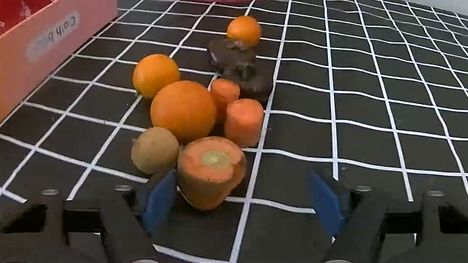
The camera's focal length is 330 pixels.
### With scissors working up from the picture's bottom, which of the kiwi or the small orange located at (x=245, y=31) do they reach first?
the kiwi

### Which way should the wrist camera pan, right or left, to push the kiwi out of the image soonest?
right

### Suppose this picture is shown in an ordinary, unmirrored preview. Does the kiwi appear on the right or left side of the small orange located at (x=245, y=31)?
left

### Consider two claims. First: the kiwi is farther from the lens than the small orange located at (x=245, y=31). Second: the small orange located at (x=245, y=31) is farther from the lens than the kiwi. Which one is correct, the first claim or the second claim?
the second claim

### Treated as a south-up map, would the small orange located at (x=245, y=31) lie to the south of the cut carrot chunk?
yes

